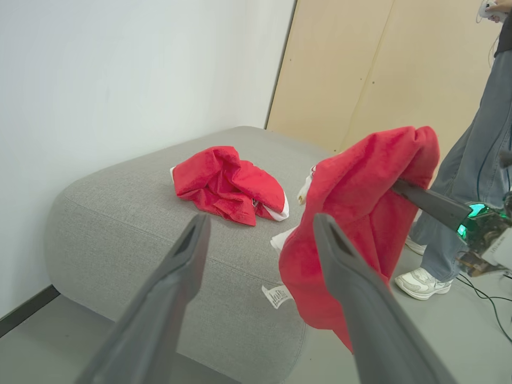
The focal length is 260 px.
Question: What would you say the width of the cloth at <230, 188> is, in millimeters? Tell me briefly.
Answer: The cloth at <230, 188>: about 111 mm.

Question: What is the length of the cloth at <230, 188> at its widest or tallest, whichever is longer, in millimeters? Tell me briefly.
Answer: close to 210 mm

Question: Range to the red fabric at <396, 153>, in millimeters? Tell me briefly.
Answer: 194 mm, roughly.

